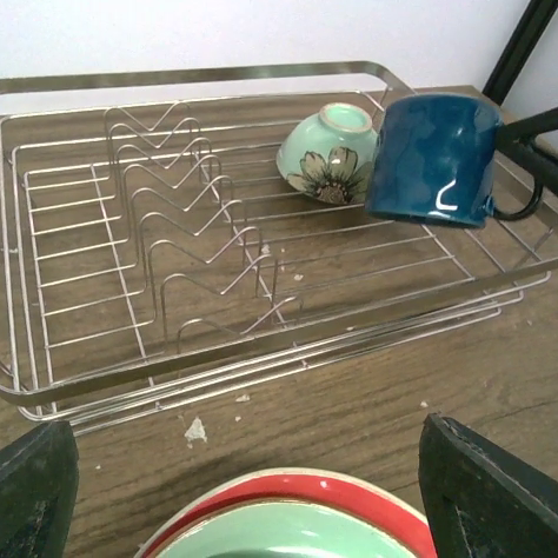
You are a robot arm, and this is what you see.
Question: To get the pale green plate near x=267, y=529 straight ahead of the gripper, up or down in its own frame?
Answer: Down.

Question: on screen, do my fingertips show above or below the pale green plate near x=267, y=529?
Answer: Above.

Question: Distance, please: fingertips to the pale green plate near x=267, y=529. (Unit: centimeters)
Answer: Approximately 17.2cm.

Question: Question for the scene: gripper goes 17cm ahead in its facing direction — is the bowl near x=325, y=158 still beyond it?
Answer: Yes.

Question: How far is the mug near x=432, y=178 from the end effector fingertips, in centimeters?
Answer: Approximately 26.9cm.

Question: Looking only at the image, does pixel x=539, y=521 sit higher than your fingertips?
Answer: No.

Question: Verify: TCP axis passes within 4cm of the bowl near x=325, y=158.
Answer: No.

